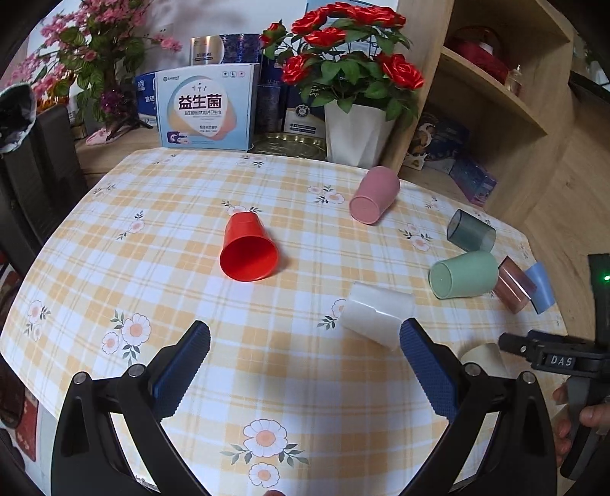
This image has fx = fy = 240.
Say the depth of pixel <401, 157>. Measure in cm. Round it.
Roughly 45 cm.

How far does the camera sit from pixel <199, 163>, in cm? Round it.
About 44 cm from the camera.

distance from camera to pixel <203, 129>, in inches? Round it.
The depth is 20 in.

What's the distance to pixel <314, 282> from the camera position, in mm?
Approximately 283 mm.

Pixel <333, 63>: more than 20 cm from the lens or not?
yep

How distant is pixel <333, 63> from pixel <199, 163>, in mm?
roughly 331 mm

